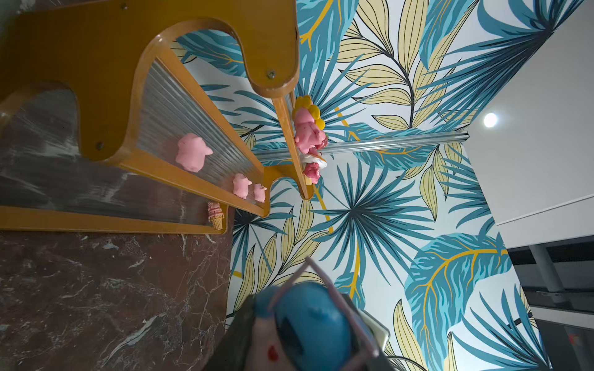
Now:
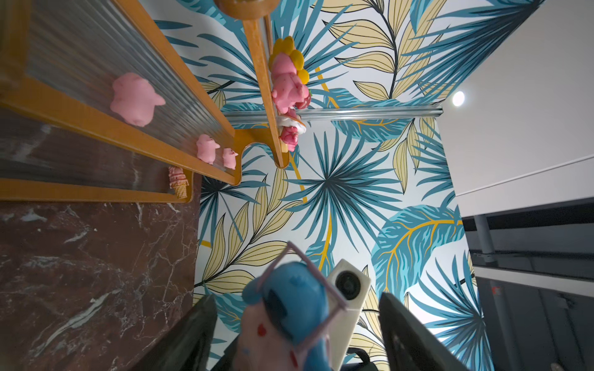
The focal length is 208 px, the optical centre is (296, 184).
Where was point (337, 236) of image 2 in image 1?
[366, 268]
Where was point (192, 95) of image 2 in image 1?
[228, 140]
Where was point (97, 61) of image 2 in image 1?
[169, 128]
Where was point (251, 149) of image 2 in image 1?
[279, 183]
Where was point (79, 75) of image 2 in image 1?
[159, 139]
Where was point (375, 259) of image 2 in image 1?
[410, 293]
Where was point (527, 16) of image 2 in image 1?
[542, 41]
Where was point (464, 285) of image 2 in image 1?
[520, 326]
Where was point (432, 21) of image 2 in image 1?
[442, 57]
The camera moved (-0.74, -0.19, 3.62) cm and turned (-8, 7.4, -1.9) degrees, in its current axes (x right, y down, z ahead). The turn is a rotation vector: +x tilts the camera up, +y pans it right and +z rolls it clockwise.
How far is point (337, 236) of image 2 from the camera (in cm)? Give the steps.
Same point in image 1: (366, 268)
Lens distortion: small
Without the rotation = (366, 268) rotated by (8, -7.4, 1.9) degrees = (333, 235)
Shift in x = 333 − 337 = -4 px, too small to triangulate
Depth ≈ 74.0 cm
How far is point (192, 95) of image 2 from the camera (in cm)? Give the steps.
Same point in image 1: (228, 140)
Lens distortion: small
Without the rotation = (228, 140) rotated by (8, -7.4, 1.9) degrees = (195, 102)
Shift in y = 102 − 95 = 7 px, too small to triangulate
Depth ≈ 34.4 cm
